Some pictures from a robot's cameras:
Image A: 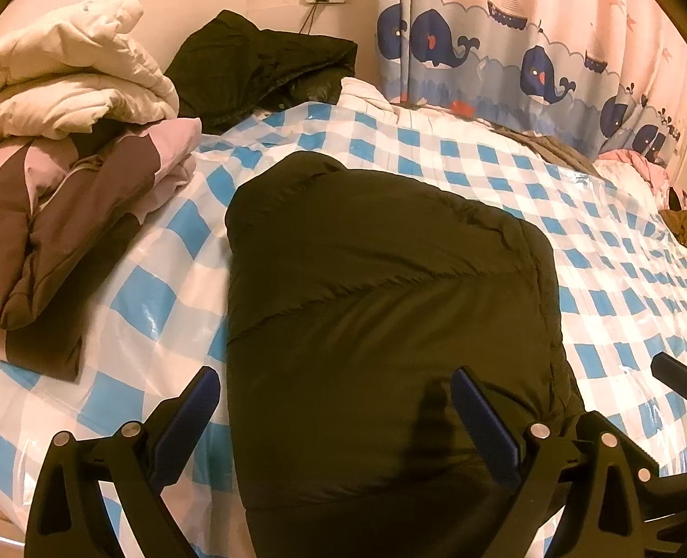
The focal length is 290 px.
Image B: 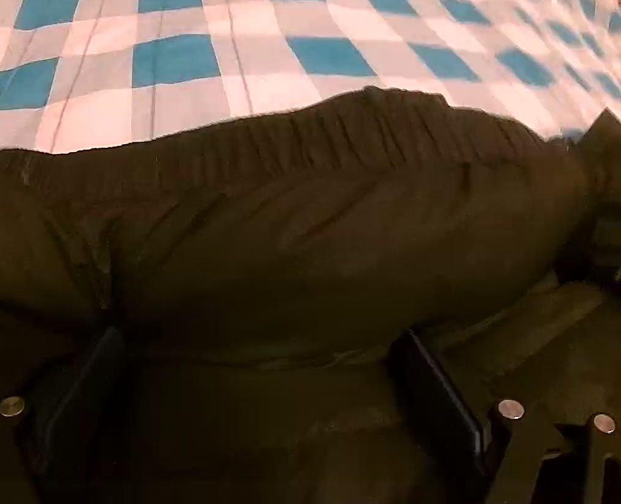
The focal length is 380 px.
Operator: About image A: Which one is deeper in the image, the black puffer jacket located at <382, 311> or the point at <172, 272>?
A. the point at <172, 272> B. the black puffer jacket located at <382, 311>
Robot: A
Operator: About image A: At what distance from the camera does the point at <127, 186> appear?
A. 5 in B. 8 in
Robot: B
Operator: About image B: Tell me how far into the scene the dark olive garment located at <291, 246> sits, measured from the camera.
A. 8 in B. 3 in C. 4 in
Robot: C
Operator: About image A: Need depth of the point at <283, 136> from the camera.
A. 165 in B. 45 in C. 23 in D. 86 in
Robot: C
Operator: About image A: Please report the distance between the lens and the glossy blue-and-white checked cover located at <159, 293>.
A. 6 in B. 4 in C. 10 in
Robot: C
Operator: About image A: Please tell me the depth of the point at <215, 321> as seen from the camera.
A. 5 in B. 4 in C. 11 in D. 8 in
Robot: C
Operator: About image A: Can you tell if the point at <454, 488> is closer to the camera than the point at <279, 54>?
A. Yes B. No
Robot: A
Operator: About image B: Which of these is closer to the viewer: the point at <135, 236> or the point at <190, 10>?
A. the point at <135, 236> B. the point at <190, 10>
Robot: A
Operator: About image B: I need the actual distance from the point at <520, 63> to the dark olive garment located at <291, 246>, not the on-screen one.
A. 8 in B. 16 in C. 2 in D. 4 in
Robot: B
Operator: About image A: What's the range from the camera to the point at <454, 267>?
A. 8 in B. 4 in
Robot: A
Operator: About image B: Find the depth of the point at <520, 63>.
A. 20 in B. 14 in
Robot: B
